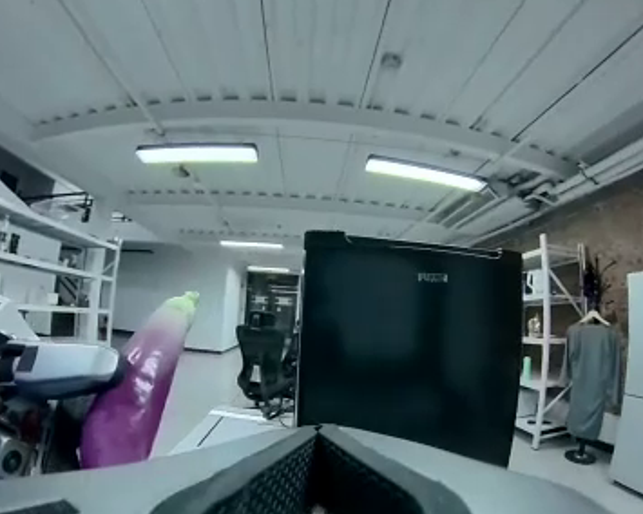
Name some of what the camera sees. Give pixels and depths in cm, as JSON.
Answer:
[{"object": "closed dark box", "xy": [410, 344], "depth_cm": 40.7}, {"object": "eggplant", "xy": [134, 384], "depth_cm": 14.1}]

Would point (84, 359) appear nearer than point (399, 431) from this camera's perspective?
Yes

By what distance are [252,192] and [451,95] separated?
294.9 centimetres

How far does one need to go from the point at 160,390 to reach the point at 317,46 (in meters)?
2.181

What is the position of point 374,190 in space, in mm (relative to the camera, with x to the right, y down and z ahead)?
(729, -931, 3789)

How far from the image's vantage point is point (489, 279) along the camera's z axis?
0.437 metres

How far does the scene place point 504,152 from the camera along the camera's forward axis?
2293 mm

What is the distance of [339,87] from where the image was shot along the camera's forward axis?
6.749 feet

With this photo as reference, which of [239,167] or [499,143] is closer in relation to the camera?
[499,143]

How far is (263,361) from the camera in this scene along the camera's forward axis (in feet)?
7.913

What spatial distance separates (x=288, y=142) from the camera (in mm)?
2821

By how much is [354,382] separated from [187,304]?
289 millimetres

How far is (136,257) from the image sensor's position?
503.1cm

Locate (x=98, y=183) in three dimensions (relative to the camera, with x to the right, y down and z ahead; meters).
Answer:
(-3.256, -1.174, 3.371)

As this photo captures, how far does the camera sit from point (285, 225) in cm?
494.4

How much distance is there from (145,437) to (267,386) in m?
2.478

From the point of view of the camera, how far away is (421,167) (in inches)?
93.07

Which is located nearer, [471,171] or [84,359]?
[84,359]
